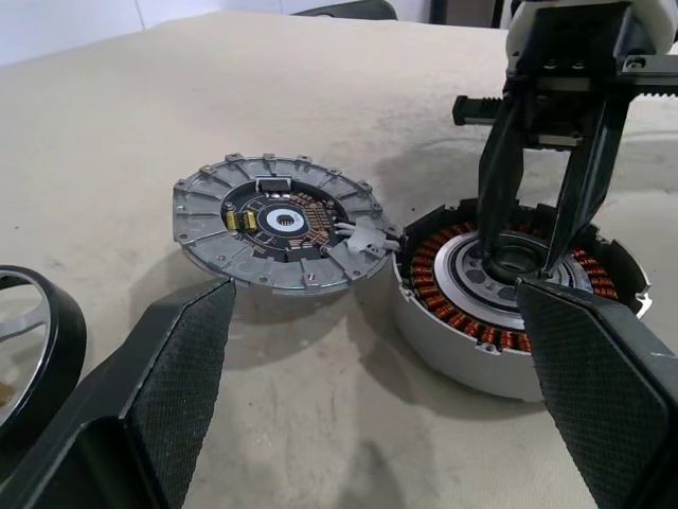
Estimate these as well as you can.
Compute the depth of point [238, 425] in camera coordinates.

Roughly 0.144 m.

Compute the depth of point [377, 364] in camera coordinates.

Roughly 0.161 m.

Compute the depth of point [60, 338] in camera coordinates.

Roughly 0.142 m.

